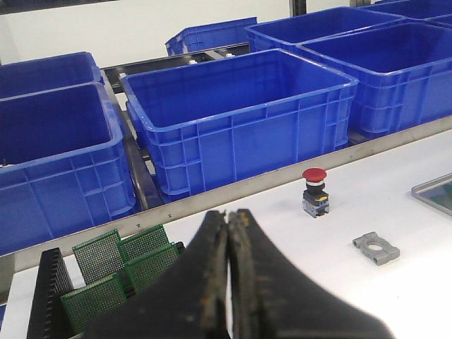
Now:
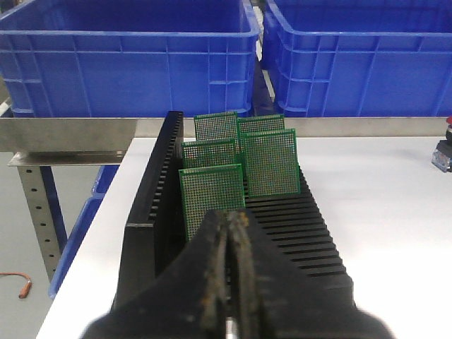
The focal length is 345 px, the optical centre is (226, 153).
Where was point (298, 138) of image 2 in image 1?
[189, 217]
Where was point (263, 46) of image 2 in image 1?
[135, 129]
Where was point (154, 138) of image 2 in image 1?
[35, 268]
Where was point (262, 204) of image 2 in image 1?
hidden
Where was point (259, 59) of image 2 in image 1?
[135, 138]
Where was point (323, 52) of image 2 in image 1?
[187, 140]
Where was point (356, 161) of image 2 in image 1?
hidden
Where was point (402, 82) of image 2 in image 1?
[262, 144]
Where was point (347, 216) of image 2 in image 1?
hidden
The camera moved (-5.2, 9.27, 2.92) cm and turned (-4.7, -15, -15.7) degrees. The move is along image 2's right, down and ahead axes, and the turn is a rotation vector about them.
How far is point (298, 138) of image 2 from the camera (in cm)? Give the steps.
In image 1: (189, 217)
Lens distortion: small
Corrected for the turn = (189, 217) rotated by (4.7, 15, 15.7) degrees = (267, 188)
Disparity in y = 188 - 138 = 50 px
Pixels from centre = 188 - 153 = 35 px
Depth = (focal length * move down - pixels from centre * move ahead) / disparity = (345 * 9.27 - 35 * 2.92) / 50 = (3198.15 - 102.2) / 50 = 3095.95 / 50 = 61.9 cm
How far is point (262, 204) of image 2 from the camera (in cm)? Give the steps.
In image 1: hidden, so can't triangulate
Estimated depth: about 38.5 cm
